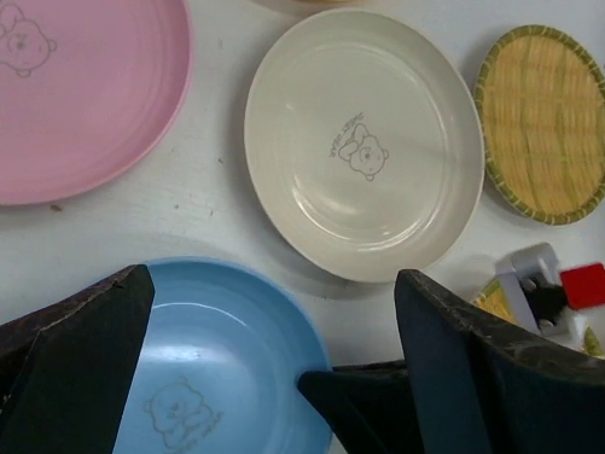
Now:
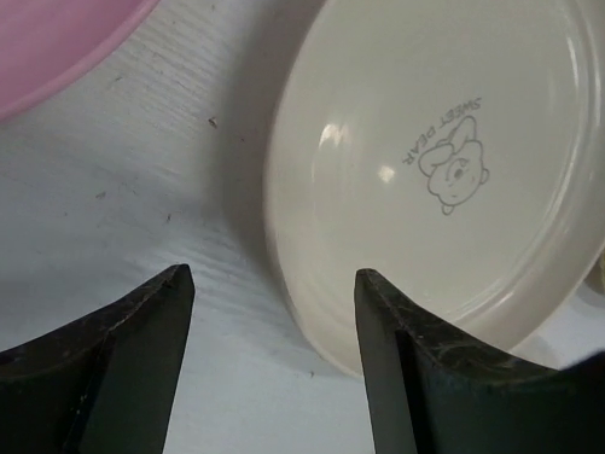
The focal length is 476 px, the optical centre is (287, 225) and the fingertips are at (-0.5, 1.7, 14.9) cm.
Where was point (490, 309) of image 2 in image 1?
[420, 233]
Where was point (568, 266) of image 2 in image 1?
[466, 193]
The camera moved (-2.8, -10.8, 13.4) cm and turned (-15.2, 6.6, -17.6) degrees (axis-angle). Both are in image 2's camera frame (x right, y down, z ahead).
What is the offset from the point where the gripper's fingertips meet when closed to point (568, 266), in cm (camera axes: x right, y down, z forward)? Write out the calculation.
Same point in image 1: (466, 193)
Lens distortion: small
Without the rotation = (466, 193) rotated by (15.2, -6.6, 17.6) degrees = (432, 115)
Shift in y = 115 - 266 = -151 px
Pixels from centre = 115 - 225 = -110 px
Depth = (focal length * move down - pixels from centre * move ahead) / shift = (476 * (-10.8) - (-110) * 13.4) / (-151) = (-5140.8 - (-1474)) / (-151) = -3666.8 / (-151) = 24.3 cm
Right of the camera ≈ 14.5 cm
Down from the camera ≈ 2.1 cm
From the fingertips = (right, down, depth) - fingertips = (14.5, 2.1, 24.3) - (-0.5, 1.7, 14.9) = (15.0, 0.4, 9.4) cm
If I closed now, would that point be between the fingertips? no
